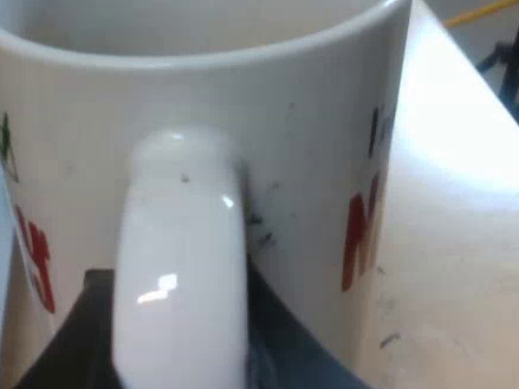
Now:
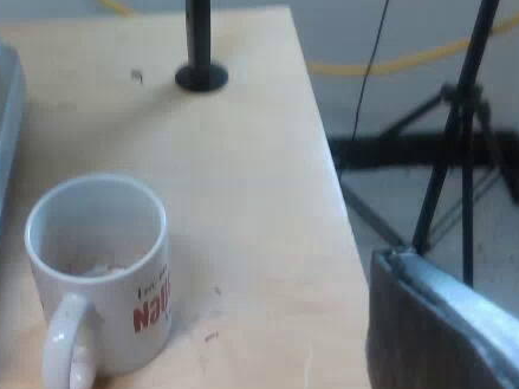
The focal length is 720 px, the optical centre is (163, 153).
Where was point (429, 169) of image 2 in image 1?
hidden
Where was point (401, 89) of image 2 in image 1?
hidden
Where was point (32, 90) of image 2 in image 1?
hidden
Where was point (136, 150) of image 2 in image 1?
hidden
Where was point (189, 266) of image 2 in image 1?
hidden
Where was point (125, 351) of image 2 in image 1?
hidden
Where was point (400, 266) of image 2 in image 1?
on the gripper
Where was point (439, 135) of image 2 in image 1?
hidden
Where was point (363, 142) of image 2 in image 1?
hidden
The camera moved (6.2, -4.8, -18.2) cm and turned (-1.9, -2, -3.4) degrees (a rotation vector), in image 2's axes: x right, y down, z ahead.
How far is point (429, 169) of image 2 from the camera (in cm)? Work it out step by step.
Same point in image 1: hidden, so can't triangulate
Estimated depth ≈ 160.5 cm
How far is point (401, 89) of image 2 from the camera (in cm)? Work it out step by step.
Same point in image 1: hidden, so can't triangulate
Estimated depth ≈ 141.4 cm
